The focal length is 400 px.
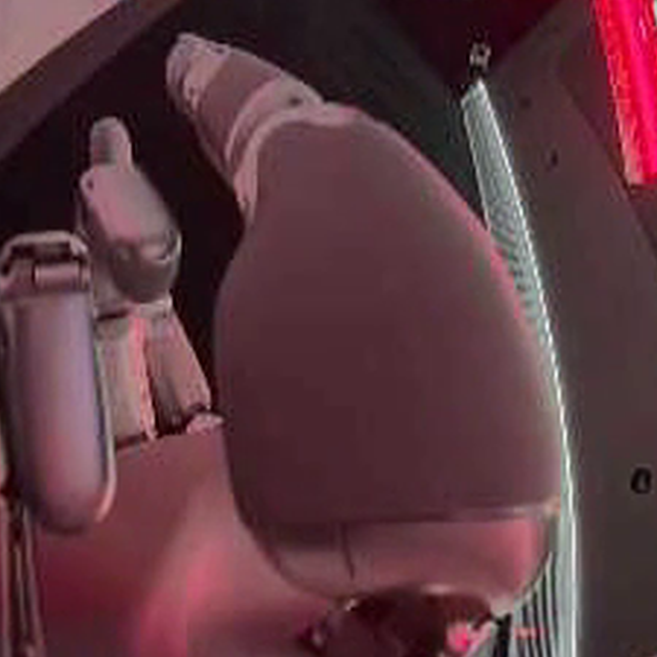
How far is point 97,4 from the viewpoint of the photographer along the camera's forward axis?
221 millimetres

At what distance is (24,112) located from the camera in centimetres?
22.5

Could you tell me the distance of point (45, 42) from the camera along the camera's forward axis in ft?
0.606

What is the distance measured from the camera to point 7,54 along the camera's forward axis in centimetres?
15.0
